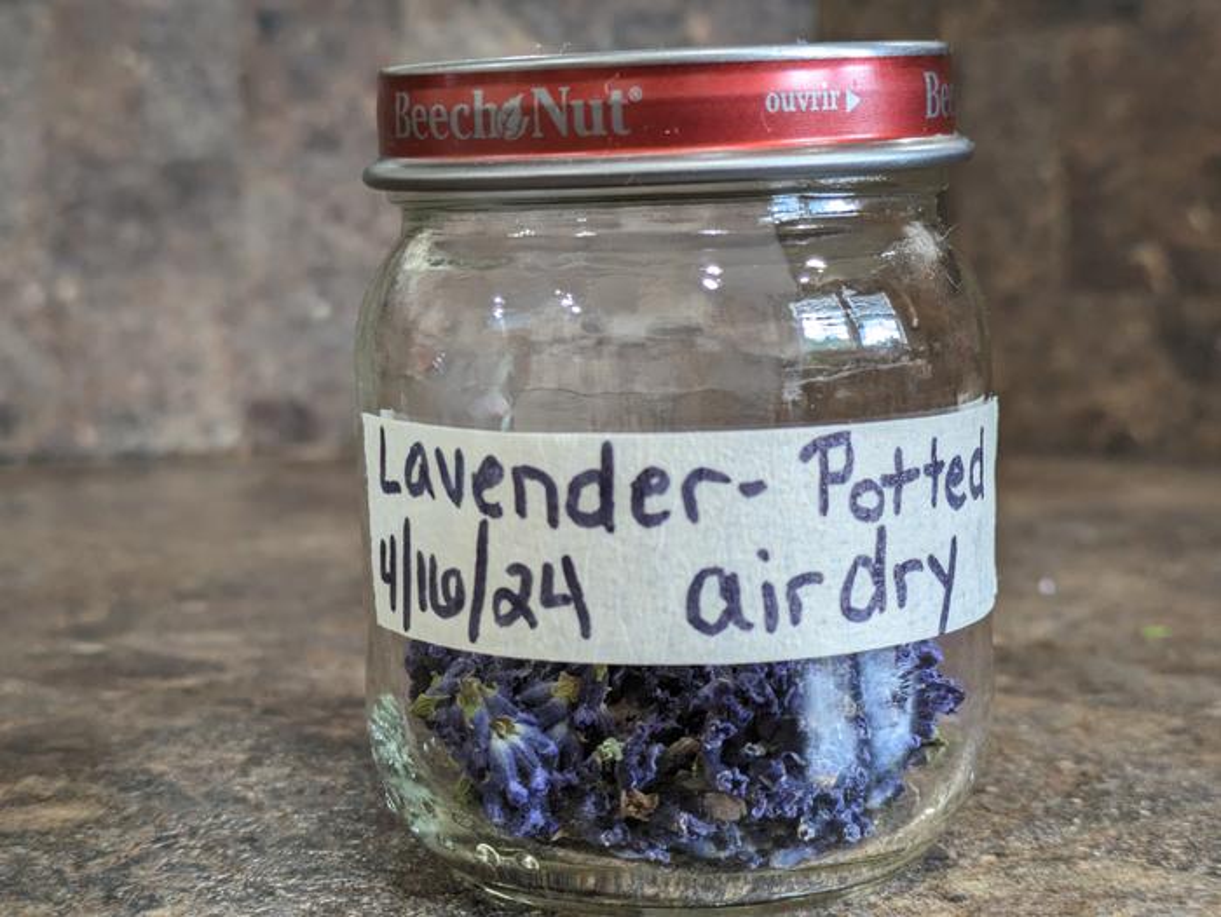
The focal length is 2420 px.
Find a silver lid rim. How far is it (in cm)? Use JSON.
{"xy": [663, 166], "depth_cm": 22.4}
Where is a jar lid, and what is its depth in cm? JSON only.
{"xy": [663, 115], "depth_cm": 22.5}
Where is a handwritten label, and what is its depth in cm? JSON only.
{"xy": [684, 541], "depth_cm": 23.1}
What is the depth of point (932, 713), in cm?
24.5
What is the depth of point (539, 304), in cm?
23.7
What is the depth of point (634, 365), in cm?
23.6
